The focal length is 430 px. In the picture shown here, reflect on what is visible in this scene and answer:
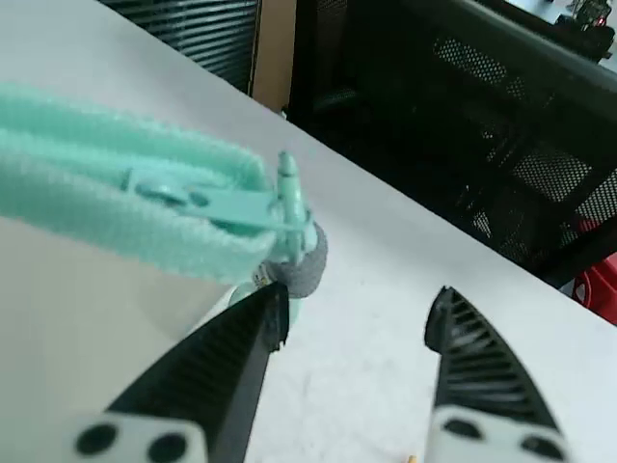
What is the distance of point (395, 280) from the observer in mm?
358

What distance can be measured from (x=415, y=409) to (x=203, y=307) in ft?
0.517

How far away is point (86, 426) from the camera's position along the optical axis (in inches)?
3.05

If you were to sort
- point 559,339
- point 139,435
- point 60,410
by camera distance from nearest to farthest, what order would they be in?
1. point 139,435
2. point 60,410
3. point 559,339

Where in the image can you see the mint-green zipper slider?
(232, 204)

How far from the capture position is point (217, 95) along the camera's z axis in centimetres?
45.8

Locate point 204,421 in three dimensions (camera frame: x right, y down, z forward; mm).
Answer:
(-22, 36, 83)

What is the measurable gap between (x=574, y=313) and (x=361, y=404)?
0.807 feet

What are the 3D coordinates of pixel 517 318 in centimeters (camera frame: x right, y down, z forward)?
(17.1, 7.4, 37.3)

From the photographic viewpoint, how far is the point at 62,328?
0.253 metres

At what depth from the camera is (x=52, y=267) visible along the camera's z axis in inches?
10.86

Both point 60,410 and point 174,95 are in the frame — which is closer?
point 60,410

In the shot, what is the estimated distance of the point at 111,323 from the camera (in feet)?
0.871

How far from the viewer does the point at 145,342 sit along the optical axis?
26.6 centimetres

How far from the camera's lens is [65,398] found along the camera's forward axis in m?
0.233

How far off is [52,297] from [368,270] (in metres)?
0.222

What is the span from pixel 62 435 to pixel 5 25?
50.3 centimetres
